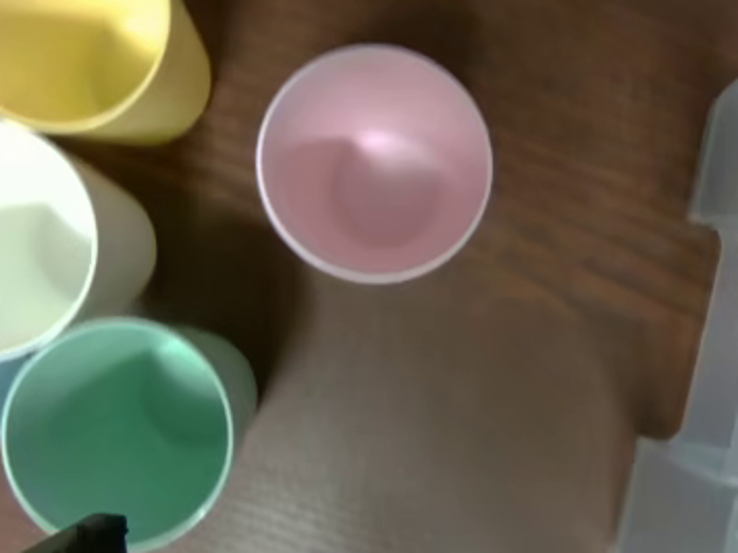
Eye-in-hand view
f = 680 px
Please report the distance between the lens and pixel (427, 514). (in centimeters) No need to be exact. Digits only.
31
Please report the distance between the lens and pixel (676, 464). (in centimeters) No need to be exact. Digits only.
30
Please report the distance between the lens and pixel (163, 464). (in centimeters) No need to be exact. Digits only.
29
